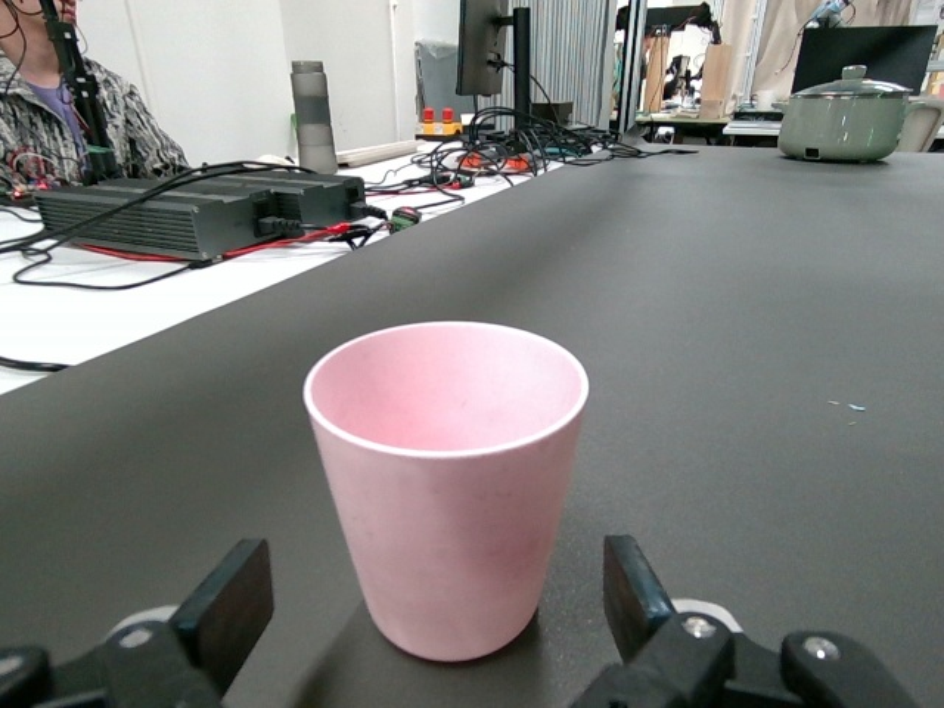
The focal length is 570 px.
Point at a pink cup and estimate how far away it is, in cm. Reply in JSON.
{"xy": [447, 421], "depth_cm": 19.3}
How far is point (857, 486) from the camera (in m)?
0.24
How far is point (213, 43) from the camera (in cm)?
234.7
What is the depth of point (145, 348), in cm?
37.7
